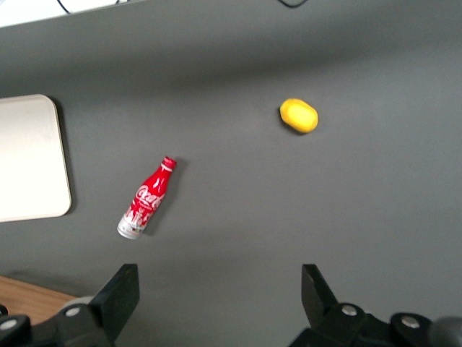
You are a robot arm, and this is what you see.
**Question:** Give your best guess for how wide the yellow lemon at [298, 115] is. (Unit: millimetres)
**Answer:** I'd estimate 55 millimetres.

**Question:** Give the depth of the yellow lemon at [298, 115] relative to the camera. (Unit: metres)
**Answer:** Close to 0.526 metres.

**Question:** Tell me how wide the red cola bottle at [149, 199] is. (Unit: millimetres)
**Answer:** Just about 54 millimetres.

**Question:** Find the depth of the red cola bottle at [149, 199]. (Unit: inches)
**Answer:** Estimated at 22.3 inches.

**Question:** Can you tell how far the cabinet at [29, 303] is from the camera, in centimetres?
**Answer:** That's 59.9 centimetres.

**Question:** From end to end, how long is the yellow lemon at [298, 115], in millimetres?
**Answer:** 80 millimetres or so.

